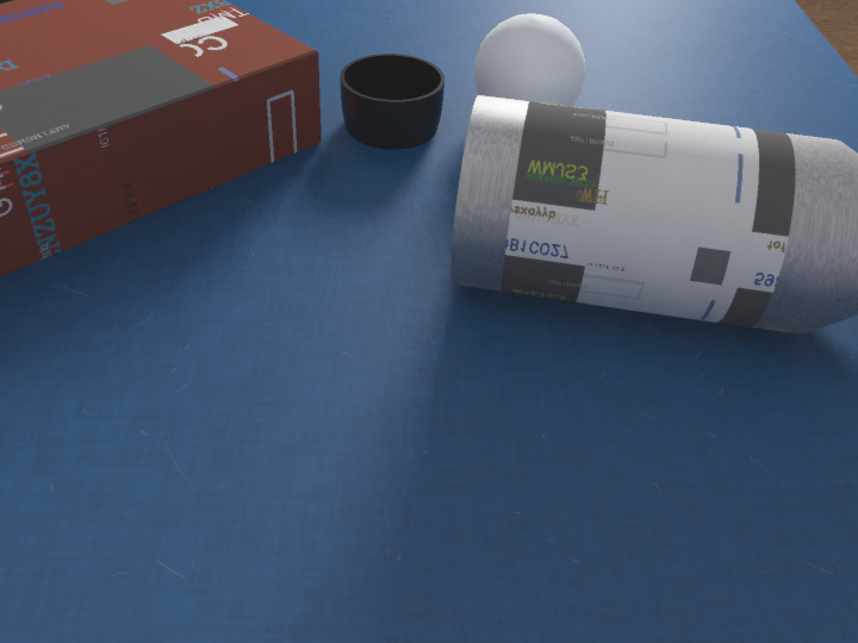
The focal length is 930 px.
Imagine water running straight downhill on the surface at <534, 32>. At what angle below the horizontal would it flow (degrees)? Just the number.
23
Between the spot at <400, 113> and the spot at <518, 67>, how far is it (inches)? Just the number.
2
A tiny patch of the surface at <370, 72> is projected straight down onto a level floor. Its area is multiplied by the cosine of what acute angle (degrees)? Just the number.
89
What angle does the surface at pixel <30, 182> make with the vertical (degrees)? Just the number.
0
